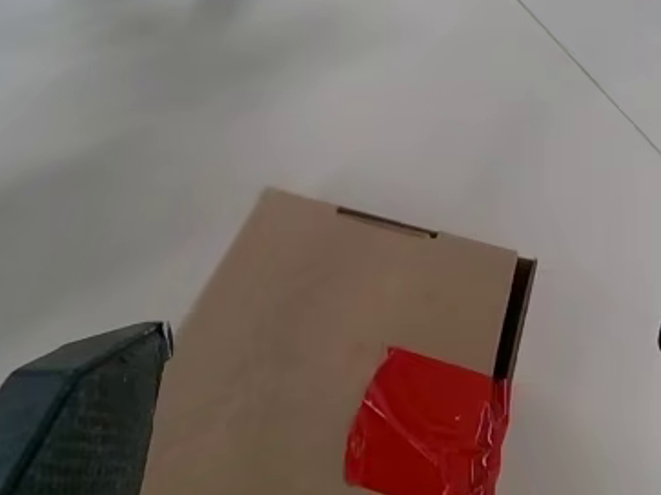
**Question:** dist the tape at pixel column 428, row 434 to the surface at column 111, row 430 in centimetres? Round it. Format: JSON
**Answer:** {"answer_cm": 11}

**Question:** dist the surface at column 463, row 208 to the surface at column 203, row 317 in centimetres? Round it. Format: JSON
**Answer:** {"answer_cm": 16}

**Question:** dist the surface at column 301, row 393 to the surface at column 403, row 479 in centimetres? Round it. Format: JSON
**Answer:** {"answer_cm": 4}

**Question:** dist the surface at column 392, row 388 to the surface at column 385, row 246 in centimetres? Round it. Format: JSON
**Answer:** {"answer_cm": 5}

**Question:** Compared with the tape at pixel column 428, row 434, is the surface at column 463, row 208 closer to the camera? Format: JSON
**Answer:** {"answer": false}

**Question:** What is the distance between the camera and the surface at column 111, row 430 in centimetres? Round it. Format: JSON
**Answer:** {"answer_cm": 8}

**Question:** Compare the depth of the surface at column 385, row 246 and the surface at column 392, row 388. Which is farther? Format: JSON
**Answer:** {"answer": "surface at column 385, row 246"}

